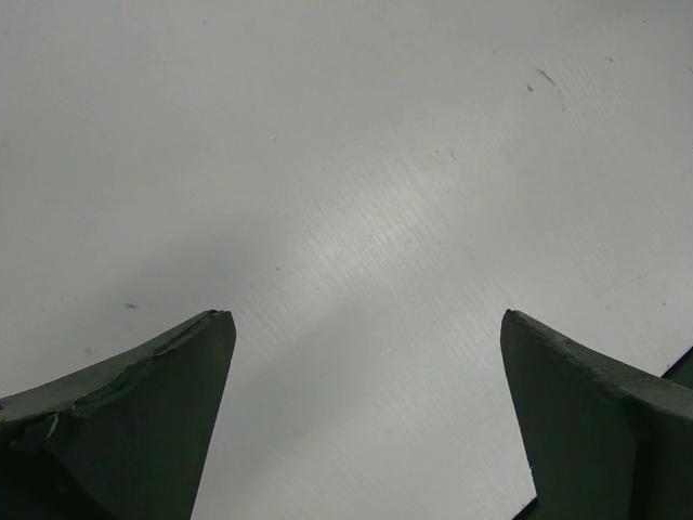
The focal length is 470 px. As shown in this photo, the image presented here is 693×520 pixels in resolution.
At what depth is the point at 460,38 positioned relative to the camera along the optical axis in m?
0.325

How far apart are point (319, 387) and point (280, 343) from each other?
0.038 metres

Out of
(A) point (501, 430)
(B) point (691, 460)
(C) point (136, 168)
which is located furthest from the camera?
(A) point (501, 430)

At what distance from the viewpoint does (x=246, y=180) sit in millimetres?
303

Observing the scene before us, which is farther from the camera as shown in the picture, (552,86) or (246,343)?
(552,86)

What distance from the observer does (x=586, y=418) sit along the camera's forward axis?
0.289ft

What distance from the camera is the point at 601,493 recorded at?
3.22 inches

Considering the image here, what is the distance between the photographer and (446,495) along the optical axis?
31.5 centimetres

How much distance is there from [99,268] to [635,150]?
381 mm

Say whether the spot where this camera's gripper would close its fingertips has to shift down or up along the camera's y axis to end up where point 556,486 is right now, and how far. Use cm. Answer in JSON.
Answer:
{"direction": "down", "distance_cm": 3.2}

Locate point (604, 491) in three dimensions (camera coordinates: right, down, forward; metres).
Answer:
(0.046, 0.041, 0.081)

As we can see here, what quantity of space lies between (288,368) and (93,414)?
0.755ft

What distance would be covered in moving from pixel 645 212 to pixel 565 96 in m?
0.106

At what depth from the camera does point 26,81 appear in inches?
11.30

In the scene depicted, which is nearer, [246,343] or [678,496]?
[678,496]

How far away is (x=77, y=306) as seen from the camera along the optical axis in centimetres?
28.8

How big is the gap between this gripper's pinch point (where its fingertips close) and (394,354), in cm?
17.1

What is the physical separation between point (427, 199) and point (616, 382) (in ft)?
0.796

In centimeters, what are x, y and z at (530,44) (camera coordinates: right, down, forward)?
(13.3, -15.5, 33.2)

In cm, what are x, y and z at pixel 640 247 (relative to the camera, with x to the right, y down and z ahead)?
(22.1, -0.9, 34.0)

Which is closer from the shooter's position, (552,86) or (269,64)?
(269,64)

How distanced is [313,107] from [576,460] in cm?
26.8

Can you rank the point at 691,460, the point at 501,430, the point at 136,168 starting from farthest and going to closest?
1. the point at 501,430
2. the point at 136,168
3. the point at 691,460

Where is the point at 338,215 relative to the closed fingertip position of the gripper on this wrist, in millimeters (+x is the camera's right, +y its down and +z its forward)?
(-11, -49, 161)

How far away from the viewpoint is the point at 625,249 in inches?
13.32

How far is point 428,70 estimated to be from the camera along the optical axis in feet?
1.054

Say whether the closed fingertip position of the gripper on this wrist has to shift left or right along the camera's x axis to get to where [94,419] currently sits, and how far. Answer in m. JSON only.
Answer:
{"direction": "left", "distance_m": 0.047}
